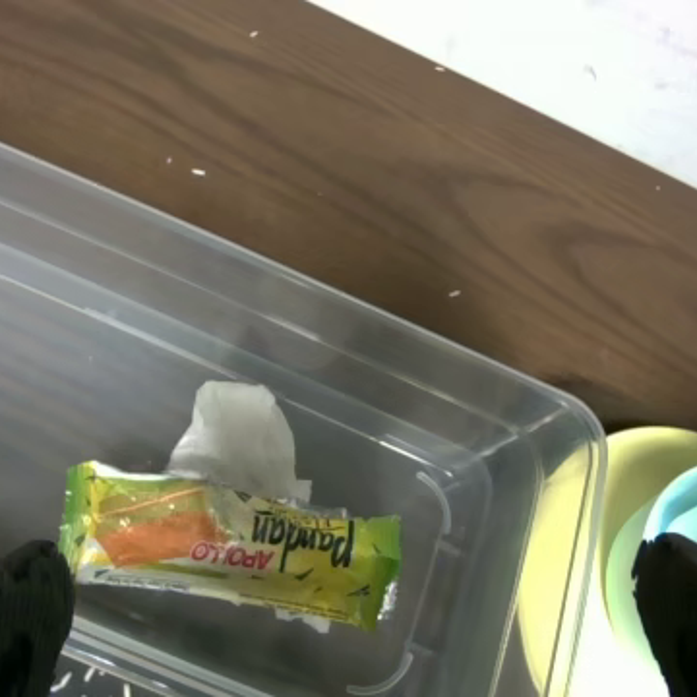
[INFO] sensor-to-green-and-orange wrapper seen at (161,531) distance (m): 0.24
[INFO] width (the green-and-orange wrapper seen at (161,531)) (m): 0.04
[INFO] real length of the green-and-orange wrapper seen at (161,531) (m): 0.13
